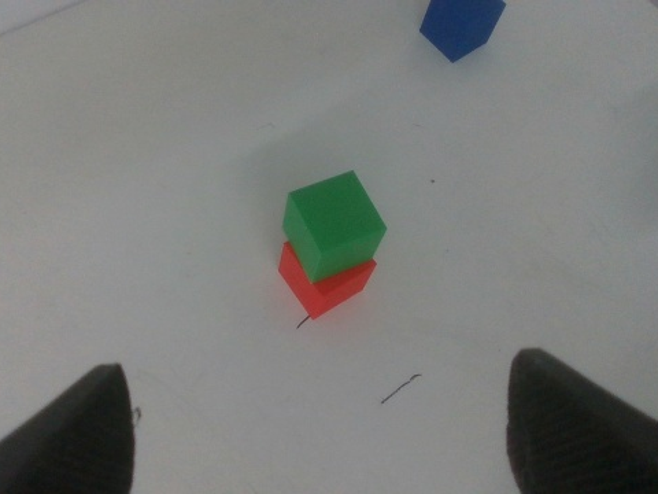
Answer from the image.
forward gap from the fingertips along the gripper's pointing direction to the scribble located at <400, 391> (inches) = 11.3
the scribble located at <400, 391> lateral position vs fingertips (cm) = right by 6.8
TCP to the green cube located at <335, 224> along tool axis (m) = 0.276
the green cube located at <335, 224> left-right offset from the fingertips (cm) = right by 1.7
